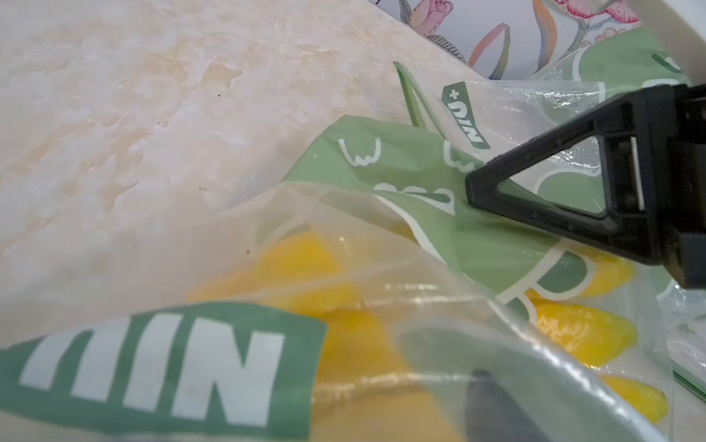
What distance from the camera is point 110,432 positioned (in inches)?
3.36

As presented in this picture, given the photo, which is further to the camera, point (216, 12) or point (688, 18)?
point (216, 12)

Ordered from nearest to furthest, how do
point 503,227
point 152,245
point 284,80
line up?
point 503,227 → point 152,245 → point 284,80

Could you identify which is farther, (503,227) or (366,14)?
(366,14)

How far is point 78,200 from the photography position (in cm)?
24.2

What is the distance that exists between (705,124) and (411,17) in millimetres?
534

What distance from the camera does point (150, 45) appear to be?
1.136 ft

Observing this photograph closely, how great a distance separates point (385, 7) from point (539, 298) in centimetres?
55.6

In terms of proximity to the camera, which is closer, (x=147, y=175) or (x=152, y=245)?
(x=152, y=245)

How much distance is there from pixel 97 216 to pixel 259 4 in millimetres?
311

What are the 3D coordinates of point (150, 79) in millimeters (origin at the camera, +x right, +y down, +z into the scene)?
(-162, -106, 322)

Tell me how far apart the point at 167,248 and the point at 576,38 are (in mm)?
515

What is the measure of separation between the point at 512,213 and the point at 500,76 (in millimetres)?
442

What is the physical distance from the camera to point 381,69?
1.467 ft

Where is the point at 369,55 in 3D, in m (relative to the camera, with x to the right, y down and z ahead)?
(0.017, -0.173, 0.457)

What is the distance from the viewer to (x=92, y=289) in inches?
8.55

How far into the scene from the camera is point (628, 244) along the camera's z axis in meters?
0.185

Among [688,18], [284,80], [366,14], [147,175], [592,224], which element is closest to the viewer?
[688,18]

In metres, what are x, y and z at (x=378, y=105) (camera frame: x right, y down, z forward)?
(0.023, -0.105, 0.403)

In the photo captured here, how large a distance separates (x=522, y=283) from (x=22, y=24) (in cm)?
39.6

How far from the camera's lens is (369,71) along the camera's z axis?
0.436 meters

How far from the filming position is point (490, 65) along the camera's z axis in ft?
1.926

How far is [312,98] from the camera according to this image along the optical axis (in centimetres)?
37.5
